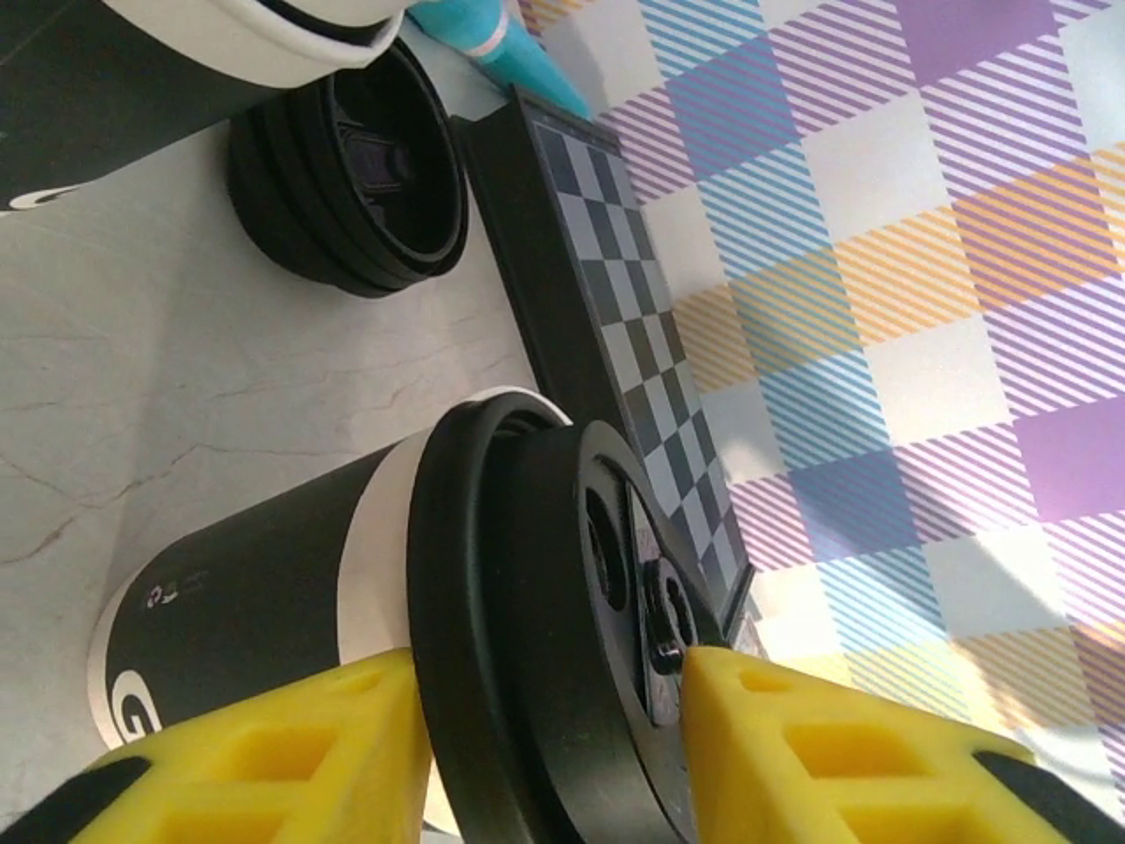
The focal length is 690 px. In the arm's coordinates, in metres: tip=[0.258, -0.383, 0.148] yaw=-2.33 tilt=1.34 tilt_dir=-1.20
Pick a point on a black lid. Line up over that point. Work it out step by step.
Black lid: pixel (529, 600)
Spot straight below the gripper: (558, 685)
Gap right in the image ≈ -0.010 m
Gap up in the image ≈ 0.008 m
Image right, in the arm's axes = (cos(yaw), sin(yaw)) = (cos(-2.33), sin(-2.33)) = (-0.688, -0.725)
Image up, in the arm's axes = (-sin(yaw), cos(yaw)) = (0.725, -0.688)
Move = gap right × image right + gap up × image up = -0.010 × (-0.688, -0.725) + 0.008 × (0.725, -0.688) = (0.013, 0.002) m
New position = tip + move = (0.258, -0.383) + (0.013, 0.002) = (0.271, -0.381) m
Distance to move = √(0.013² + 0.002²) = 0.013 m
Already lined up (within 0.02 m)? 0.013 < 0.02, so yes
